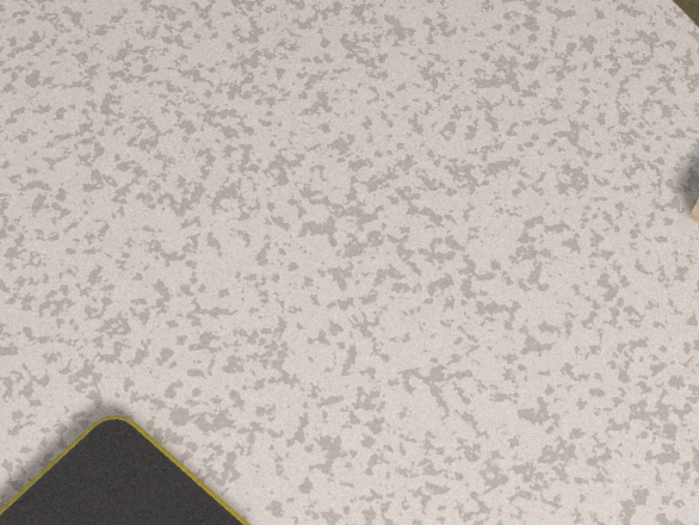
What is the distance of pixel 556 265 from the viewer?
52.2cm

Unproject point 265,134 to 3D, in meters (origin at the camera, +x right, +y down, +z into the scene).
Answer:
(-0.030, -0.046, 0.541)

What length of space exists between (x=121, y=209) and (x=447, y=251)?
115 millimetres

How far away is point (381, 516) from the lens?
472 millimetres

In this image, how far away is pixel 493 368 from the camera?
1.642ft

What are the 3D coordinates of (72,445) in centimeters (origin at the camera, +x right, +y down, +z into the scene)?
(-8.7, 5.7, 46.7)

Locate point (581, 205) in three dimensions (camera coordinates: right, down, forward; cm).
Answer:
(8.2, -2.0, 53.5)

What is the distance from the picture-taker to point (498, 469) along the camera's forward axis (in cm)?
48.2

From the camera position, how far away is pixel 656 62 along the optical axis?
1.869ft

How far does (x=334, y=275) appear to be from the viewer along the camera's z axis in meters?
0.51

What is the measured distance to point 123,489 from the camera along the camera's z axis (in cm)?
46.1

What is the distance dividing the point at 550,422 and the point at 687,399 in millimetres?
47

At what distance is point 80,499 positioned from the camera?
0.46 m

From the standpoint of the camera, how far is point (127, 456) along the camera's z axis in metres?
0.47
